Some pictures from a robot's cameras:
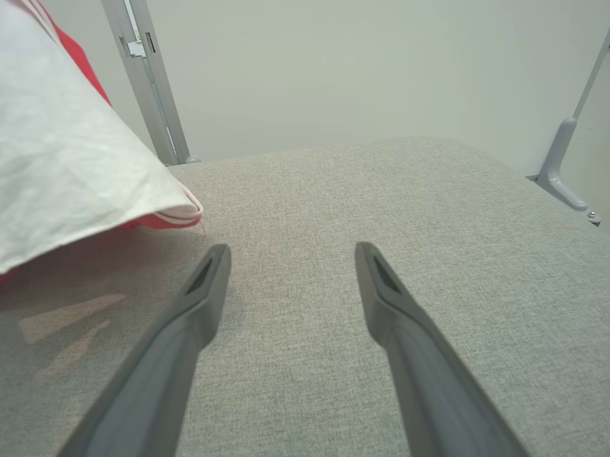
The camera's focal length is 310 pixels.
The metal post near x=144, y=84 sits 56 cm from the camera.
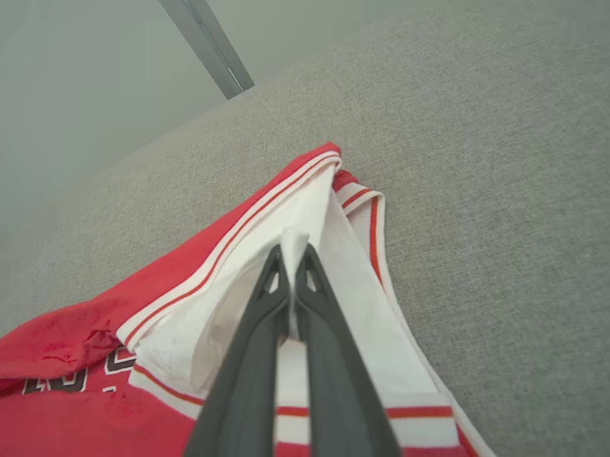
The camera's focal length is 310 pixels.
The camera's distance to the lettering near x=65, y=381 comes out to 20 cm.
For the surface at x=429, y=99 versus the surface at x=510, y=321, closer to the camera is the surface at x=510, y=321.
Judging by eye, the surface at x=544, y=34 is 21 cm from the camera.
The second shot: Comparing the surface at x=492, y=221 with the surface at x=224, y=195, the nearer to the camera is the surface at x=492, y=221.
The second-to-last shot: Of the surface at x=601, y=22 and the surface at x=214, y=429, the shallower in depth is the surface at x=214, y=429.
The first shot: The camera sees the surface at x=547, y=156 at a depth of 84 cm.
